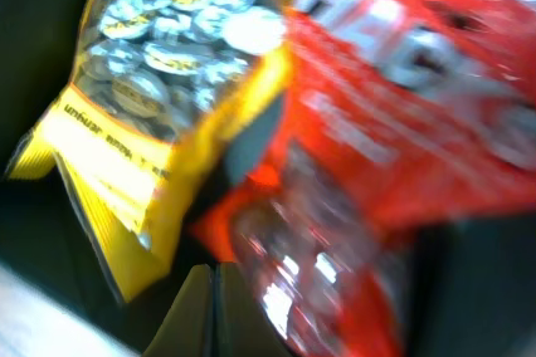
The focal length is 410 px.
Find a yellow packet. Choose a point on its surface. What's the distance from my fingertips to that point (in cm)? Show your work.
Where the fingertips would meet: pixel (208, 294), depth ≈ 9.5 cm
Yellow packet: pixel (183, 63), depth ≈ 16.3 cm
Ahead = object depth - fingertip depth = 16.3 - 9.5 = 6.8 cm
Right of the fingertips ≈ -1.0 cm
Down from the fingertips ≈ -6.7 cm
Distance = √(ahead² + right² + down²) = √(6.8² + (-1.0)² + (-6.7)²) = 9.6 cm
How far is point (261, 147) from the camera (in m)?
0.20
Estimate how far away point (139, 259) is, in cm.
16.8
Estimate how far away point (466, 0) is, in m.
0.10
